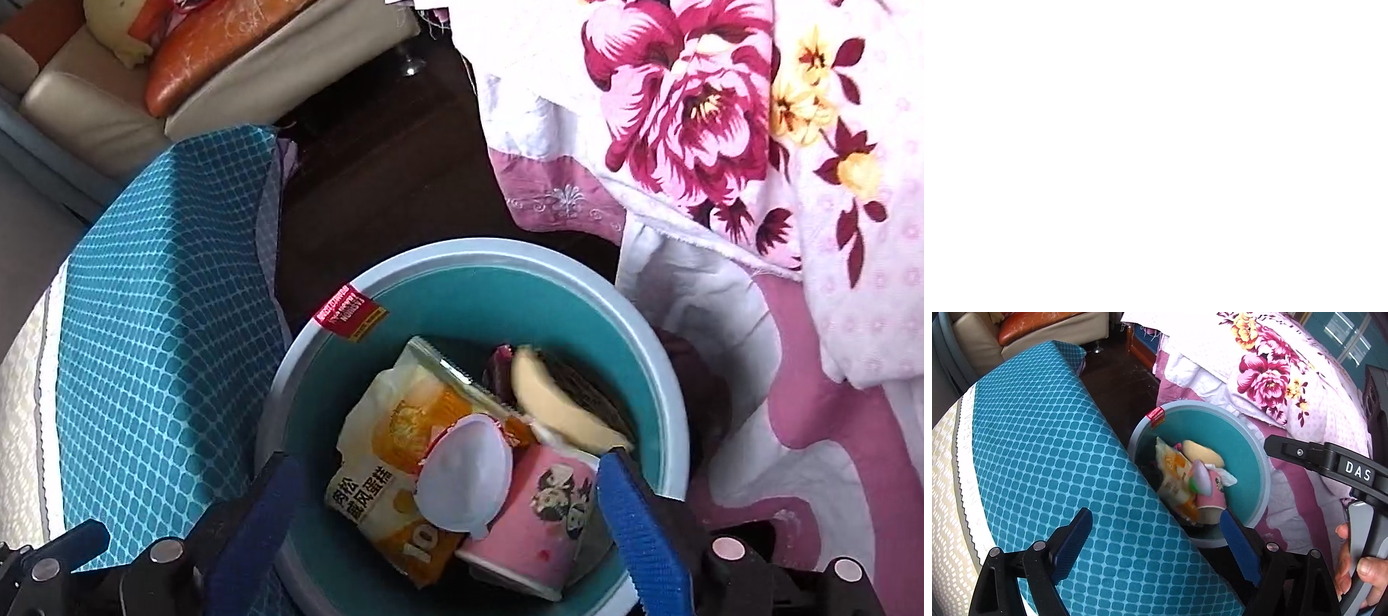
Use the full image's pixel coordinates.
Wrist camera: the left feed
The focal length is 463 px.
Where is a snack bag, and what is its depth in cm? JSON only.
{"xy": [383, 447], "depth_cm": 28.6}
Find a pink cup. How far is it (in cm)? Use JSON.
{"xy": [540, 522], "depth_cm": 24.8}
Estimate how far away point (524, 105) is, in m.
0.344
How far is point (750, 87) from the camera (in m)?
0.130
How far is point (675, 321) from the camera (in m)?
0.318
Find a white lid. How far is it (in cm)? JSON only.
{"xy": [466, 476], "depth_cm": 25.9}
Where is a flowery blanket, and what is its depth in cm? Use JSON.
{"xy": [795, 101], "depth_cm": 11.8}
